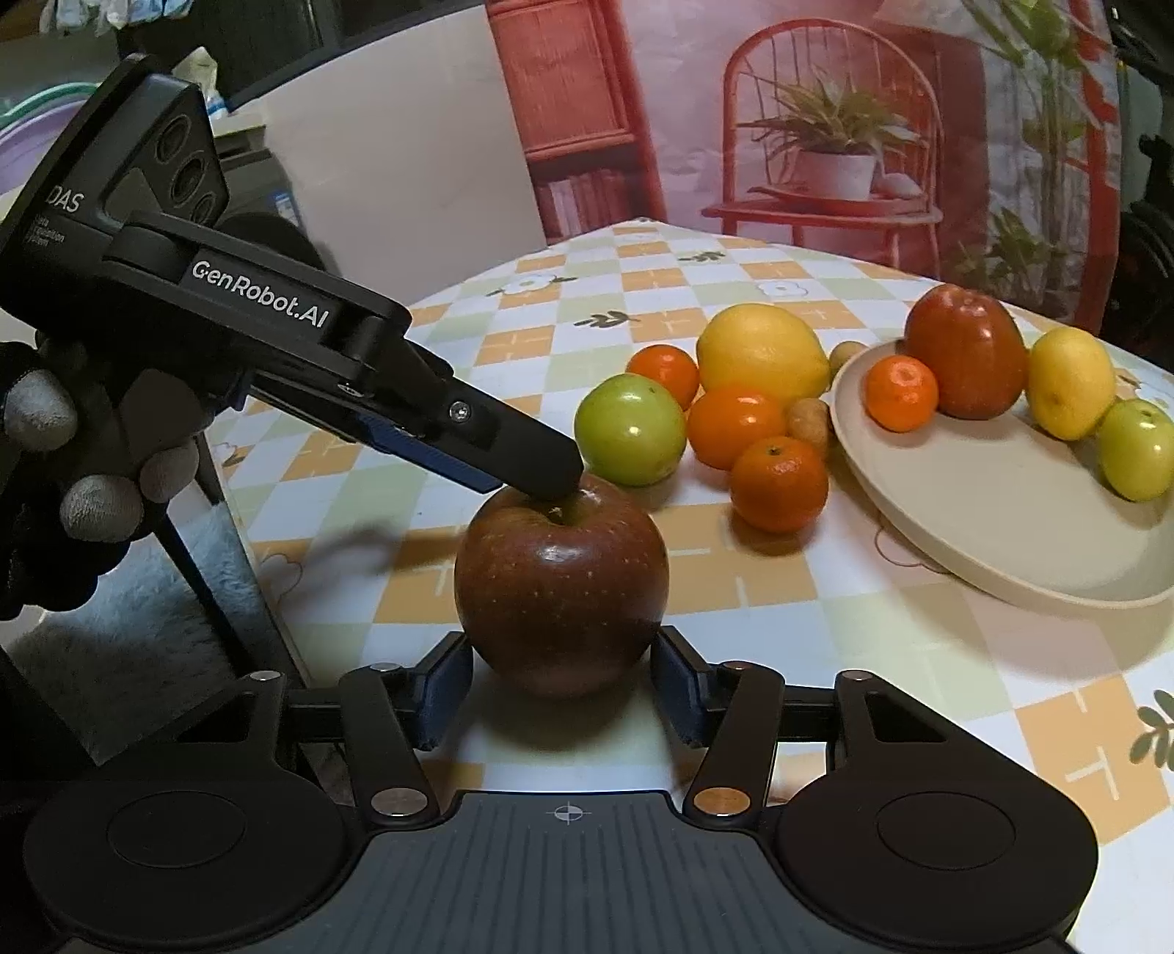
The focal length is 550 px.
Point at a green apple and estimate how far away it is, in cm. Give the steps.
Position in the image: (629, 425)
Edge pixels: (579, 407), (682, 454)
Apparent span = √((682 - 579)² + (454 - 407)²) = 113 px
True span ≈ 4.6 cm
Distance = focal length · true span / apparent span = 550 · 4.6 / 113 = 22.4 cm
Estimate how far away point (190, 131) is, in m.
0.11
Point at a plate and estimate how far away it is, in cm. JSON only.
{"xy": [1012, 508], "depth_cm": 16.9}
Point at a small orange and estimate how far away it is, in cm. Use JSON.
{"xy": [780, 475], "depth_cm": 18.1}
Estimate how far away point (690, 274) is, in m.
0.44
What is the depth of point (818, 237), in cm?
78.6
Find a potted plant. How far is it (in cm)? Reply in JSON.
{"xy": [837, 130], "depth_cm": 64.9}
